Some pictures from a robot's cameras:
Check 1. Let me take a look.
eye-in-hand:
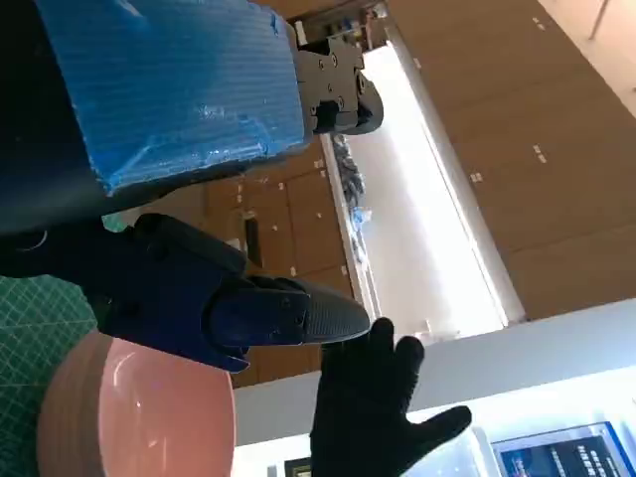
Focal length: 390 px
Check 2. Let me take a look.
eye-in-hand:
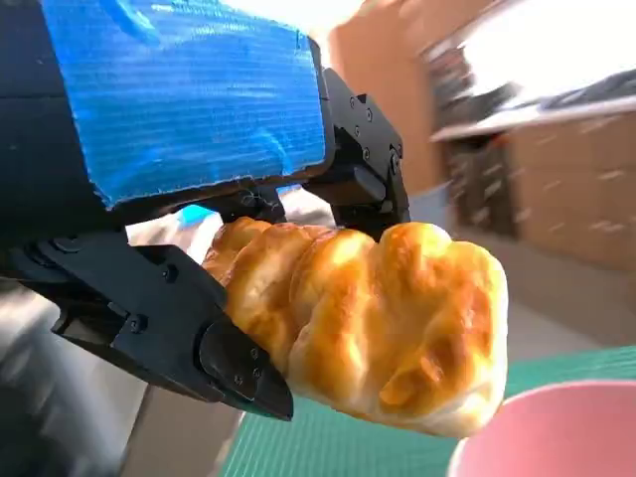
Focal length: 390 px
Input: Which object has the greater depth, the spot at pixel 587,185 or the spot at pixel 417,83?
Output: The spot at pixel 417,83.
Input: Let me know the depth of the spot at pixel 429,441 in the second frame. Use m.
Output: About 0.36m.
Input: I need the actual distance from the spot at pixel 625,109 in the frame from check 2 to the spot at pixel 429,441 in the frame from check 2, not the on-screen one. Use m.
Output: About 2.04m.
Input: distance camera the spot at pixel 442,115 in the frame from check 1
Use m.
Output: About 2.28m.
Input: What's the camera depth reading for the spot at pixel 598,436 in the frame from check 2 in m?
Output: About 0.26m.
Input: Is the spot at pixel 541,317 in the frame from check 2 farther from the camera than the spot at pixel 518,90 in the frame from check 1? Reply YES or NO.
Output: NO.
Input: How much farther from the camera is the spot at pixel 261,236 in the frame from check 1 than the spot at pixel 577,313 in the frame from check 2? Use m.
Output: 0.44m.
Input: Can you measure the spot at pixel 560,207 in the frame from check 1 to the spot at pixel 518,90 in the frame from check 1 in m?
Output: About 0.81m.
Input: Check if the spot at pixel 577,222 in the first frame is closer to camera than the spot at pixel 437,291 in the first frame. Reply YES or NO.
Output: YES.
